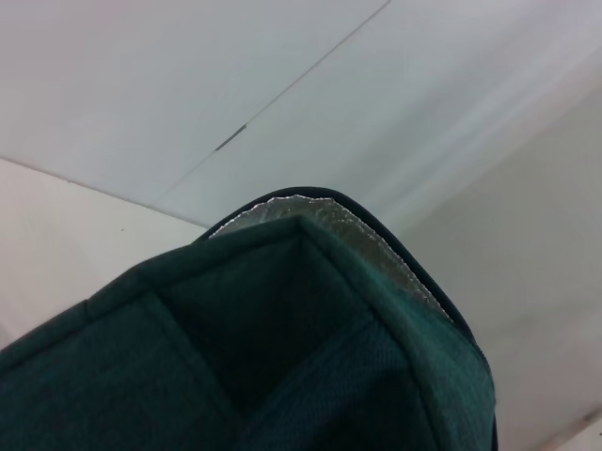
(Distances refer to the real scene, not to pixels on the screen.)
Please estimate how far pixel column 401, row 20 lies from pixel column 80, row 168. Roughly 36.9 centimeters in a straight line.
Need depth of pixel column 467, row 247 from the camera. Roughly 158.8 centimeters.
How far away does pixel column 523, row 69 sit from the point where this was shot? I'd estimate 100.5 centimeters.
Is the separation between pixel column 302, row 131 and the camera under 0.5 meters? No.
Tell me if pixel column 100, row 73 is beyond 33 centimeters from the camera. Yes.
